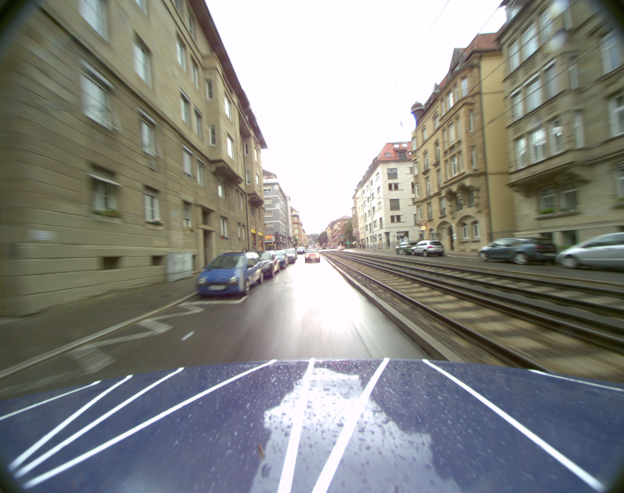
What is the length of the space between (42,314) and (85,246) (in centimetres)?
205

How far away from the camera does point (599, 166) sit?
1218cm

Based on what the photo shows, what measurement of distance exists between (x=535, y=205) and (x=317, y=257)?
58.4 feet

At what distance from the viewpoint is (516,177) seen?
16029mm

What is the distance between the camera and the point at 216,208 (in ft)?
52.0

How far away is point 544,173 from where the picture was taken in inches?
547

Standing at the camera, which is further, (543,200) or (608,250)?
(543,200)

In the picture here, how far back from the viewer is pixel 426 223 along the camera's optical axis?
30.7m

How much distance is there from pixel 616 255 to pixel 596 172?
24.6ft

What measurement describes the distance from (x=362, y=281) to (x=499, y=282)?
4989 mm

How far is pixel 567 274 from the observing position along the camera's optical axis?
919 centimetres

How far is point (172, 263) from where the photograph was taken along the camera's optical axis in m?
9.94

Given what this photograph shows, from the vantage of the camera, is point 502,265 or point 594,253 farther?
point 502,265

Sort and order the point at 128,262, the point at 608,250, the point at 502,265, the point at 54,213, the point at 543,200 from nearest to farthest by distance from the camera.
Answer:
the point at 54,213, the point at 128,262, the point at 608,250, the point at 502,265, the point at 543,200

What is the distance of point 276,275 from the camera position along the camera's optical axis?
520 inches

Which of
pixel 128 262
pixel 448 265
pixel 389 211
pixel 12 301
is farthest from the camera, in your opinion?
pixel 389 211

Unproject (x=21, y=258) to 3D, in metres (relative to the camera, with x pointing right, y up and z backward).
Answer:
(-6.77, -0.21, -5.08)

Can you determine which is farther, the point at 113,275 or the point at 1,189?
the point at 113,275

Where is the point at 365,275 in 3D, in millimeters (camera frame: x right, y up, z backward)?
(2933, -1462, -12204)

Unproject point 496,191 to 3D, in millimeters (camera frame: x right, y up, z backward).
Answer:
(16896, 5276, -20219)

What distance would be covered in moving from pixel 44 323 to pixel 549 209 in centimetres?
2543

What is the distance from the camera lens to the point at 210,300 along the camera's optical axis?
24.0 feet

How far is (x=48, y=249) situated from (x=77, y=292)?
1.38 metres
